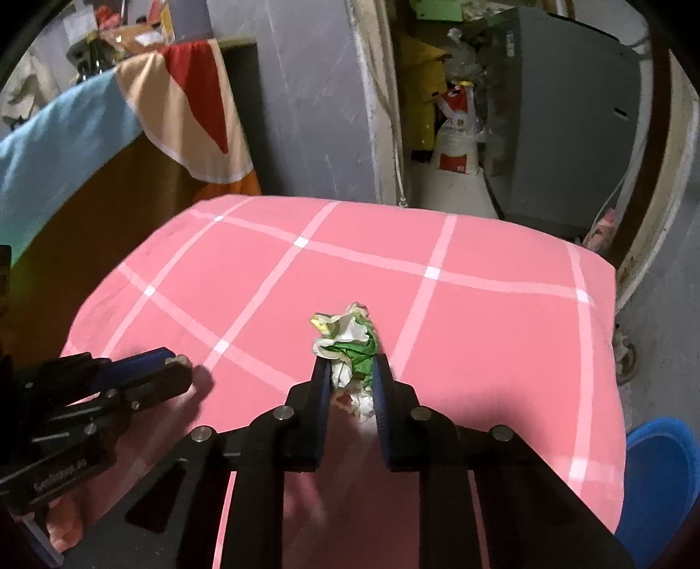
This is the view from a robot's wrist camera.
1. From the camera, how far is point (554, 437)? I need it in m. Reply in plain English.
0.080 meters, roughly.
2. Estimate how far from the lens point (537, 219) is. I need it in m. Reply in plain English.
Around 0.796 meters.
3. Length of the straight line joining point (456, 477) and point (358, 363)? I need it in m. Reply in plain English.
They're about 0.074 meters apart.
